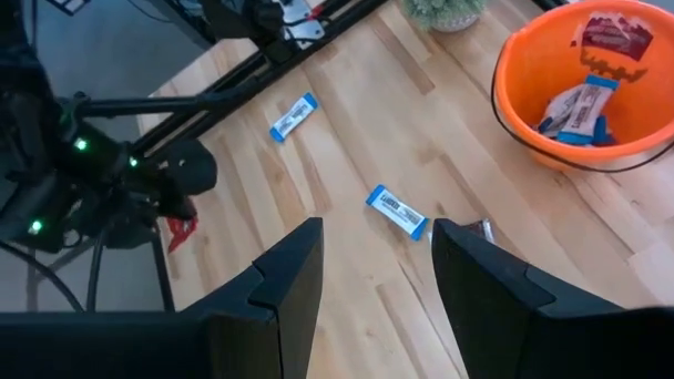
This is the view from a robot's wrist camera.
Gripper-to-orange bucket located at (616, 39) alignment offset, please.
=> Right 0.265 metres; up 0.059 metres
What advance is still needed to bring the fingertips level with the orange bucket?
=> ~0.305 metres
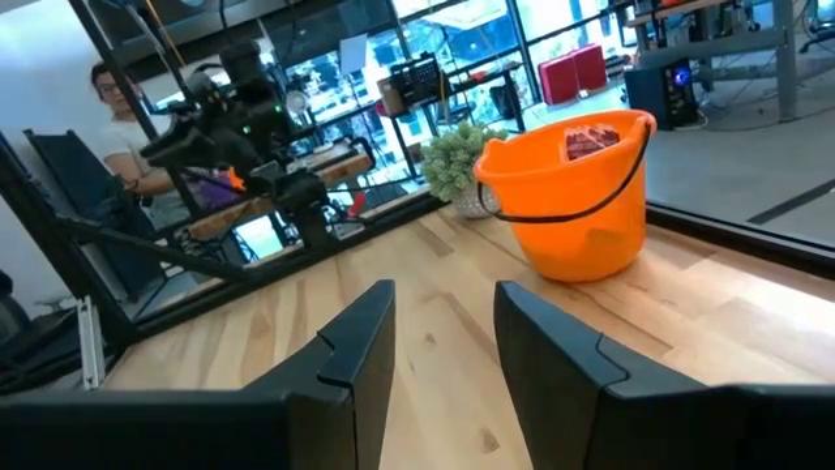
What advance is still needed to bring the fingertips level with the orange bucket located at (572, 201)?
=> ~0.243 metres
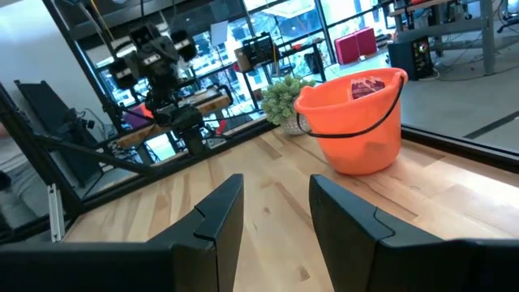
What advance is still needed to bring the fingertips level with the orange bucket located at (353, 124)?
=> ~0.241 metres
